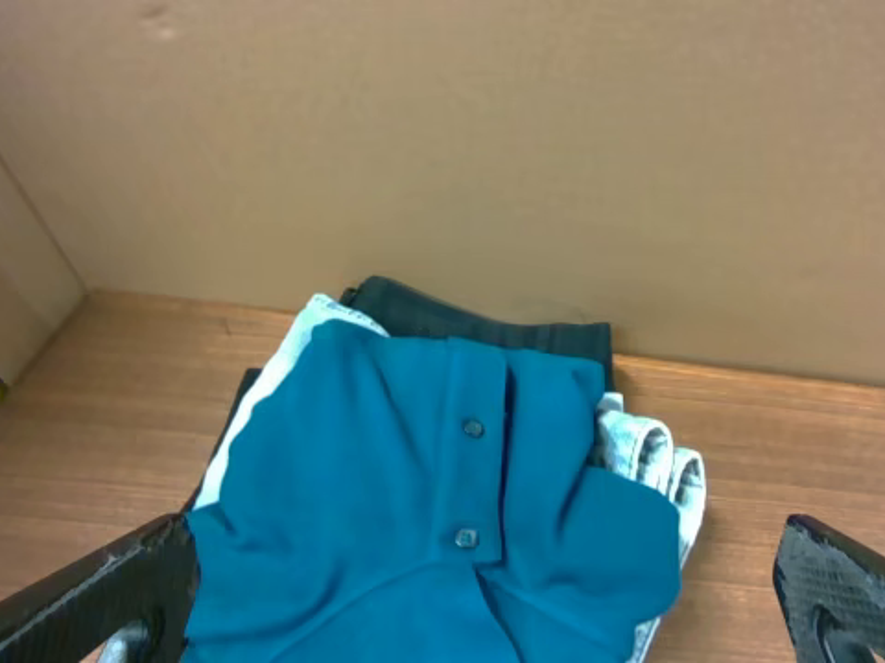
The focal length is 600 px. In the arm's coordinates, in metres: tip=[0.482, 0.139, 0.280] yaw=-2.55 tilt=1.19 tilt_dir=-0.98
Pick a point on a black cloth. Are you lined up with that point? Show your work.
Black cloth: pixel (410, 314)
Going straight down, the gripper lands: below the picture
Offset right in the picture: about -0.064 m
Offset up in the picture: about 0.280 m
Picture right, in the arm's axes = (cos(yaw), sin(yaw)) = (cos(-2.55), sin(-2.55)) = (-0.830, -0.558)
Picture up, in the arm's axes = (-sin(yaw), cos(yaw)) = (0.558, -0.830)
Move = offset right * picture right + offset up * picture up = -0.064 * (-0.830, -0.558) + 0.280 * (0.558, -0.830) = (0.209, -0.197) m
Target = tip + move = (0.482, 0.139) + (0.209, -0.197) = (0.691, -0.058) m
Distance to move = sqrt(0.209^2 + (-0.197)^2) = 0.287 m
Lined up (within 0.02 m)? 0.287 >= 0.02, so no
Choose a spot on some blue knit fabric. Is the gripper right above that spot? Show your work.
Blue knit fabric: pixel (340, 581)
Going straight down, the gripper lands: below the picture
Offset right in the picture: about -0.069 m
Offset up in the picture: about 0.059 m
Picture right, in the arm's axes = (cos(yaw), sin(yaw)) = (cos(-2.55), sin(-2.55)) = (-0.830, -0.558)
Picture up, in the arm's axes = (-sin(yaw), cos(yaw)) = (0.558, -0.830)
Move = offset right * picture right + offset up * picture up = -0.069 * (-0.830, -0.558) + 0.059 * (0.558, -0.830) = (0.090, -0.010) m
Target = tip + move = (0.482, 0.139) + (0.090, -0.010) = (0.572, 0.129) m
Distance to move = sqrt(0.090^2 + (-0.010)^2) = 0.091 m
Lined up (within 0.02 m)? 0.091 >= 0.02, so no
